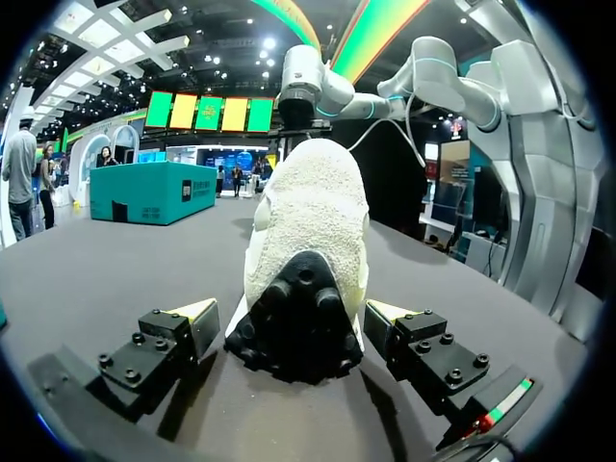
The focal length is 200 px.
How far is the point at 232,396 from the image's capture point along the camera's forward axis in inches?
2.96

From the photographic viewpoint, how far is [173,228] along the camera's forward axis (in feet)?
1.20

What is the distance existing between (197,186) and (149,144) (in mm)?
6678

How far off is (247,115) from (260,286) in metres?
6.33

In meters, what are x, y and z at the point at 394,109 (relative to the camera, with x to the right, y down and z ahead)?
(0.362, -0.475, 0.635)

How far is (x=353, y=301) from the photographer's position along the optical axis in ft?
0.30

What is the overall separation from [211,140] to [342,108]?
6.31 metres

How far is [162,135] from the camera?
4764 mm

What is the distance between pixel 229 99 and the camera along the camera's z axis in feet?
15.87

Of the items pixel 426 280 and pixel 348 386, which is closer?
pixel 348 386

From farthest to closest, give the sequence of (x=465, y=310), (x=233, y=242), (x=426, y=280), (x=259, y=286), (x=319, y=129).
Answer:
(x=319, y=129), (x=233, y=242), (x=426, y=280), (x=465, y=310), (x=259, y=286)

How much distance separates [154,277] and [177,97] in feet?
21.31

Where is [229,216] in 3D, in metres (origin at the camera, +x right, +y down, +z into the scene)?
(-0.204, -0.041, 0.552)

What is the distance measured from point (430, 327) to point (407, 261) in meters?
0.29

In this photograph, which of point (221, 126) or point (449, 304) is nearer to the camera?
point (449, 304)

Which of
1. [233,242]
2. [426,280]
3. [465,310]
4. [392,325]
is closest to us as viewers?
[392,325]

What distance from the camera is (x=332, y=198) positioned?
0.09 meters

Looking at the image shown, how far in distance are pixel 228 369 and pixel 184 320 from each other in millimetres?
56

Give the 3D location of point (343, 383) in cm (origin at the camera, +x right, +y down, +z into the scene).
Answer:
(2.4, 8.8, 9.2)

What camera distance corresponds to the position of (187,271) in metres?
0.20

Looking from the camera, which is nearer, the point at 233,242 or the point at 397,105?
the point at 233,242

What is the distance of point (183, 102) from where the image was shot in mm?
4256

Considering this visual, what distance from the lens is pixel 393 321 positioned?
0.247 ft
